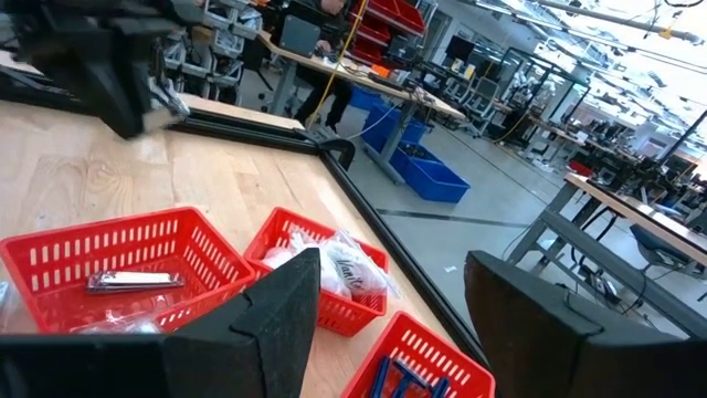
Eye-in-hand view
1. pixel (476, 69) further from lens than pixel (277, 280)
yes
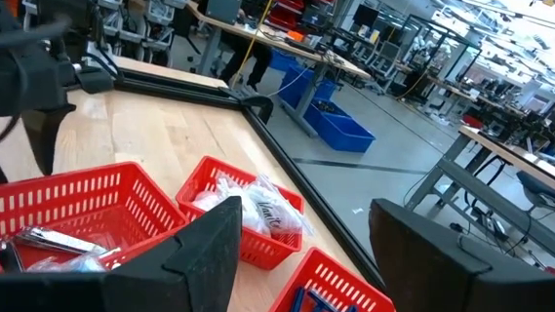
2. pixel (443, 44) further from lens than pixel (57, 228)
yes
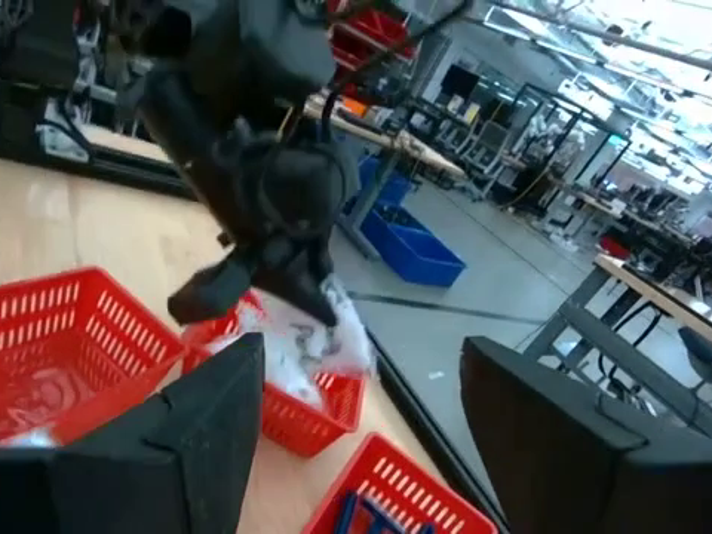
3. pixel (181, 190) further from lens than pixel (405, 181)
no
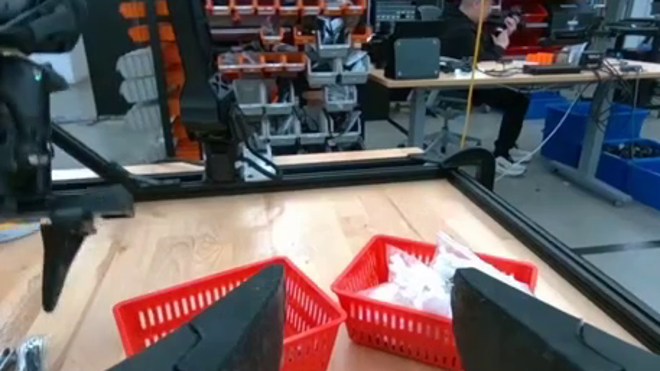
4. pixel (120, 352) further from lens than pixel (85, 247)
no
